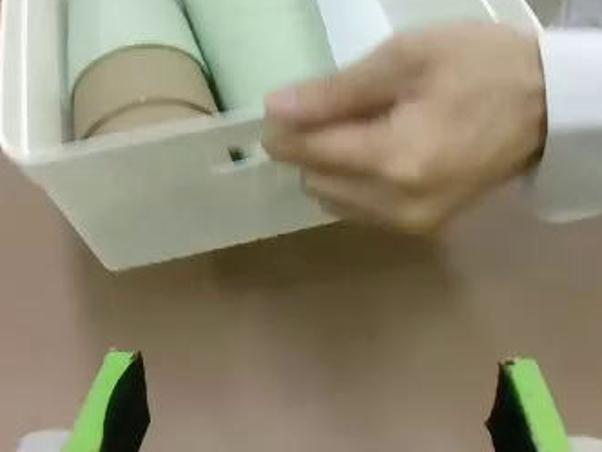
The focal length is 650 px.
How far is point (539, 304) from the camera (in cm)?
47.8
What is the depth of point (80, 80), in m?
0.339
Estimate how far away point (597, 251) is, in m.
0.506
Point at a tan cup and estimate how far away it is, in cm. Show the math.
Position in the image: (135, 78)
Edges: (74, 99), (202, 74)
Size in pixels = √((202 - 74)² + (99 - 74)²) = 130 px
True size ≈ 6.9 cm
Depth = focal length · true size / size in pixels = 650 · 6.9 / 130 = 34.5 cm
